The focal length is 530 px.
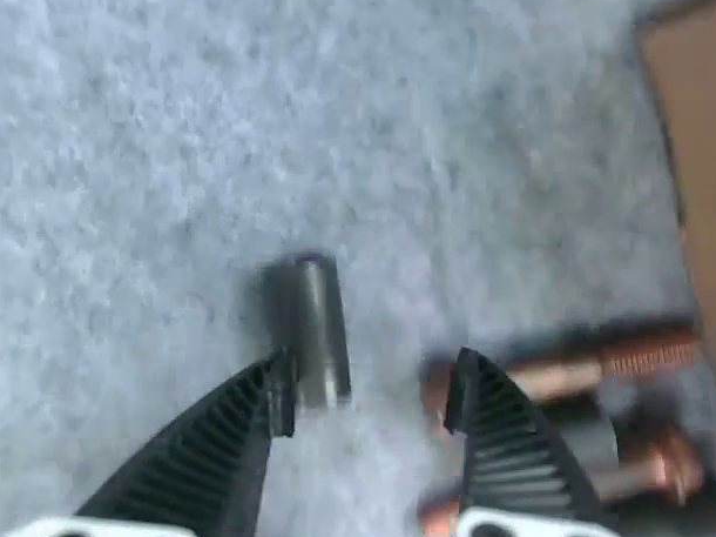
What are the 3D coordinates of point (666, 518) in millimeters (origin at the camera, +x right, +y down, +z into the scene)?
(80, 65, 137)

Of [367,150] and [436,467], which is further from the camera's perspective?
[436,467]

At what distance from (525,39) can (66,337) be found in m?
0.138

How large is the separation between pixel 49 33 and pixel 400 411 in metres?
0.128

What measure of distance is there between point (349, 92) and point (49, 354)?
0.333ft

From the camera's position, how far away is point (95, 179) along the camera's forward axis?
0.427 ft

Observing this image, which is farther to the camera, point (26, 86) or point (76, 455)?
point (76, 455)

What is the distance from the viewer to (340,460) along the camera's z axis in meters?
0.150

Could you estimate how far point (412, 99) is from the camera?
0.428ft

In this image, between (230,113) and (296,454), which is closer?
(230,113)

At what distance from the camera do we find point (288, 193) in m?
0.133

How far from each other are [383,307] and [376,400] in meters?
0.027

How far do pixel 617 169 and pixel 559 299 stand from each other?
37mm

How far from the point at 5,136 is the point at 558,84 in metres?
0.134

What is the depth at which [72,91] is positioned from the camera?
12.6 centimetres

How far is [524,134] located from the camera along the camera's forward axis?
5.27 inches

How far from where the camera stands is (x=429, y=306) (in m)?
0.142

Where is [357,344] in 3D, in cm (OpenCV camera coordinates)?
(0.0, 2.1, 14.3)

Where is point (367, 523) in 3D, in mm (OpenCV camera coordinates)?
(3, 74, 155)

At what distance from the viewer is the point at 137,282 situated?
0.136 m

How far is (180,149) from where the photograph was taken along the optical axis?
130mm
